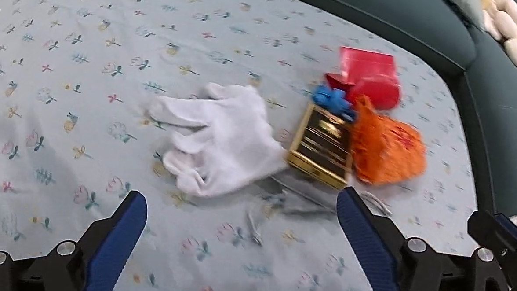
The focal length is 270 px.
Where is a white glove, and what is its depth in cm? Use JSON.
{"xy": [234, 150], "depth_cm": 22.1}
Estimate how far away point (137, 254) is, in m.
0.173
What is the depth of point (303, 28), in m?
0.364
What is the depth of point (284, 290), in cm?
18.1
